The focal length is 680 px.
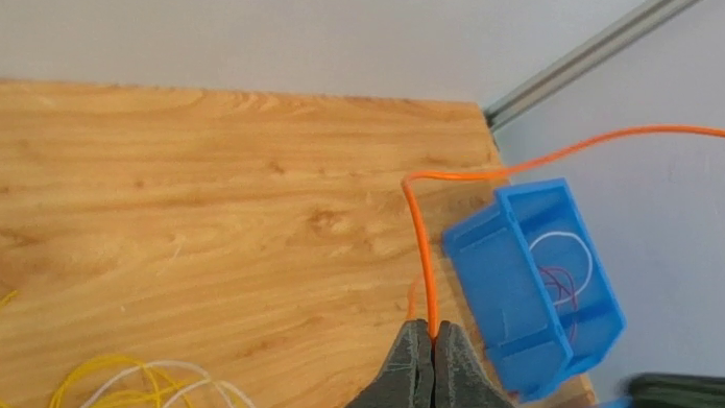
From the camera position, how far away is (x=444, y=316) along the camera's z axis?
77.8 cm

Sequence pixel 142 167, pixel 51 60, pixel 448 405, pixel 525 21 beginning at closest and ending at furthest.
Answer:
pixel 448 405 < pixel 51 60 < pixel 142 167 < pixel 525 21

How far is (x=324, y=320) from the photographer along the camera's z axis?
2.194 feet

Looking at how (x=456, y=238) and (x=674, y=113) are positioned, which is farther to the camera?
(x=674, y=113)

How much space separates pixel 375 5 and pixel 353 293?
285 millimetres

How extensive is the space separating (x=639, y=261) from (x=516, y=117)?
0.953ft

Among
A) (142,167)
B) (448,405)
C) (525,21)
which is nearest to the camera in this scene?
(448,405)

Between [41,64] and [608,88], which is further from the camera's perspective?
[608,88]

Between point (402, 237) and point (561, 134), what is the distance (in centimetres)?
34.8

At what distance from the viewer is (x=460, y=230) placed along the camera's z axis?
802 mm

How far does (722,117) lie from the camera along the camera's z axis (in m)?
0.81

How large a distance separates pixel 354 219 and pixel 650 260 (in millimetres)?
435

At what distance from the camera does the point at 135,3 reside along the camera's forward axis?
540 millimetres

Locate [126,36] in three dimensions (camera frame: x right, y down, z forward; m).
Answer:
(-0.186, -0.133, 0.577)

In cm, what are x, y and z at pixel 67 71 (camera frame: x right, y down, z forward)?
(-24.1, -10.8, 59.6)

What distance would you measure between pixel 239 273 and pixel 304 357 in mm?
98

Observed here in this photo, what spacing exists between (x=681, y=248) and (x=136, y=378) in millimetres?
688

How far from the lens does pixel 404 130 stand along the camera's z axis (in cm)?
87.2

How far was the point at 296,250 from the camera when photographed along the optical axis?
2.249 feet

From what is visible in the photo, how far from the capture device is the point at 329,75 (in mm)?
759

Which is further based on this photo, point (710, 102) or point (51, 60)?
point (710, 102)

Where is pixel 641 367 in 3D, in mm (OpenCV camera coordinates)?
(398, 233, 915)

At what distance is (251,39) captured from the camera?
639mm
